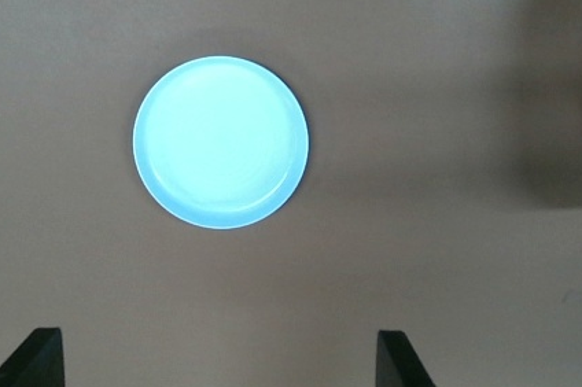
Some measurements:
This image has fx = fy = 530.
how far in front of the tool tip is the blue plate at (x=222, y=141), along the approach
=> 16.5 in
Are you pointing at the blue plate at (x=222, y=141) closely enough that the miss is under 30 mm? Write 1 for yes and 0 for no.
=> 0
